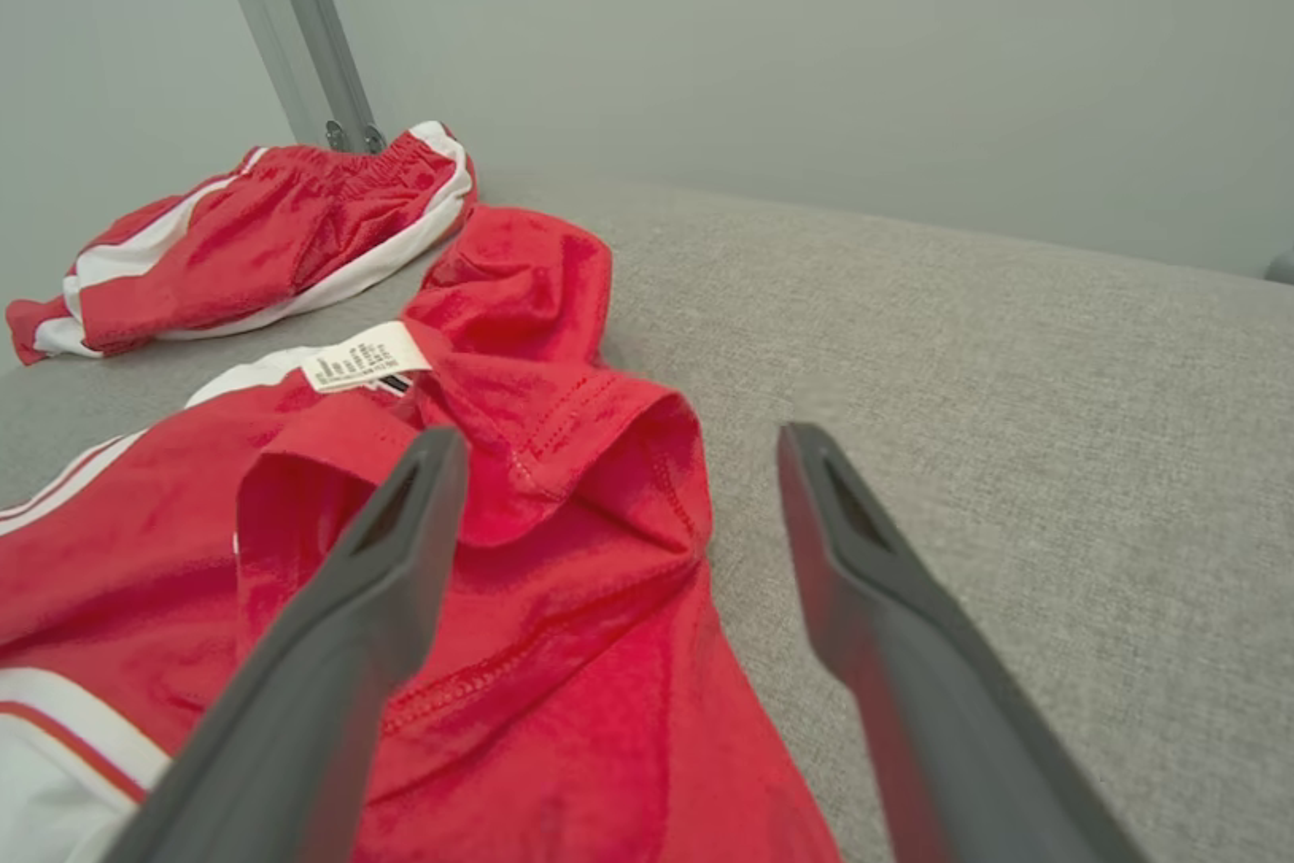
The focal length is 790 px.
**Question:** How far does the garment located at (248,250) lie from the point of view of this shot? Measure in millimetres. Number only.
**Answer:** 371

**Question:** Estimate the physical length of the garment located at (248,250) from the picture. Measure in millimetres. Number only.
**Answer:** 266

